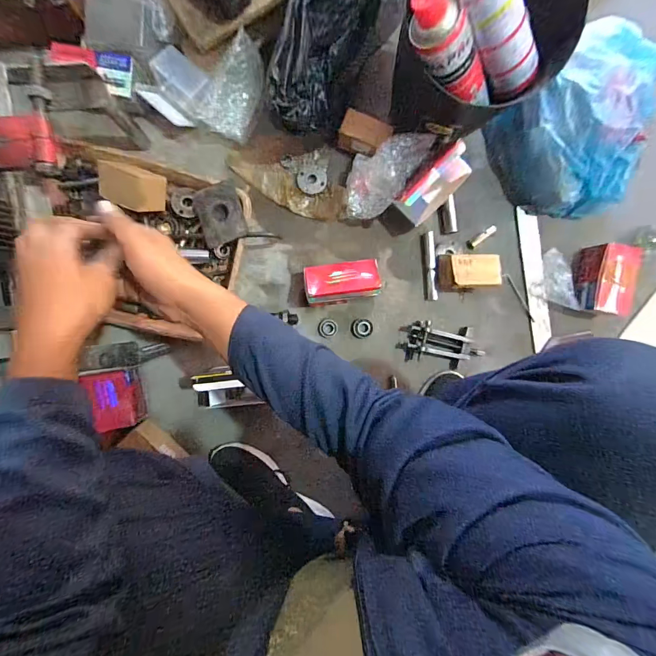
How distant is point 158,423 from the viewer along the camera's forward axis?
2.216 ft

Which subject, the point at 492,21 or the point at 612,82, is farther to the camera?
the point at 612,82

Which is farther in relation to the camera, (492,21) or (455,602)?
(492,21)

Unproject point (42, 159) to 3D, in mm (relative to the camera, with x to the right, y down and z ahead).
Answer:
(-352, -208, 431)

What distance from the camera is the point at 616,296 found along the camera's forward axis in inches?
27.11

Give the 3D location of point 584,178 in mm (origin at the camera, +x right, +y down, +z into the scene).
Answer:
(441, -256, 601)

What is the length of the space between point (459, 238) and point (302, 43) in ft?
1.361

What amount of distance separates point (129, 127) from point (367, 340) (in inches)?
21.42

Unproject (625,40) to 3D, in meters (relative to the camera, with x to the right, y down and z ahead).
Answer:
(0.464, -0.448, 0.546)

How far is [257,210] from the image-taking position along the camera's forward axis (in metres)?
0.651

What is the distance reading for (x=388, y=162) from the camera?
1.811 ft

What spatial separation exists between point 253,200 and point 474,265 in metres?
0.417

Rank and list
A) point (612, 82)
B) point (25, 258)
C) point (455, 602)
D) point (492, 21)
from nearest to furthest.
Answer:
point (455, 602)
point (25, 258)
point (492, 21)
point (612, 82)

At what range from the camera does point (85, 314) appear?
0.316 m

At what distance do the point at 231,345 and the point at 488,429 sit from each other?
26.3cm

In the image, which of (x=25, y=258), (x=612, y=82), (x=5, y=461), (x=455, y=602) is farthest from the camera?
(x=612, y=82)

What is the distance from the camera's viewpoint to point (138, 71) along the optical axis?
22.81 inches

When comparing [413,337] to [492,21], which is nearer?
[492,21]

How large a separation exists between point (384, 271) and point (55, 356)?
0.538m

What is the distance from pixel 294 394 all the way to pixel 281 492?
0.351 meters

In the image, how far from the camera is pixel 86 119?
0.594 meters

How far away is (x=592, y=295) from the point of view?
651 millimetres

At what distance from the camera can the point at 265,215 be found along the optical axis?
0.653m
